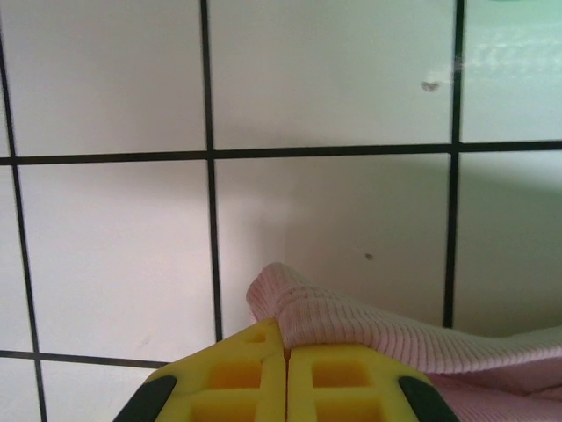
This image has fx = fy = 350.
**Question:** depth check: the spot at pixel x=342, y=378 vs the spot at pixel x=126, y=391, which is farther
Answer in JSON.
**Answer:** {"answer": "spot at pixel x=126, y=391"}

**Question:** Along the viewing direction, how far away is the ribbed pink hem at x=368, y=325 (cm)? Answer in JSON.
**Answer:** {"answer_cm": 8.0}

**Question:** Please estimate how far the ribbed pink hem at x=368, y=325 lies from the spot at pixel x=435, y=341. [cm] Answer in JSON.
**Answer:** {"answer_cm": 2.0}

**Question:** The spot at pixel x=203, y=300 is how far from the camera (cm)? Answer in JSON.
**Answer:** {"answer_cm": 16.0}

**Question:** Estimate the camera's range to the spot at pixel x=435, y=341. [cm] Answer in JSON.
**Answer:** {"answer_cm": 8.6}

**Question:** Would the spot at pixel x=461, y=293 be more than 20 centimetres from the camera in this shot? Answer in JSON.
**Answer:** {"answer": false}

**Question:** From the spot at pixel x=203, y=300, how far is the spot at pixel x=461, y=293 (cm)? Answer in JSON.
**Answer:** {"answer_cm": 11.1}

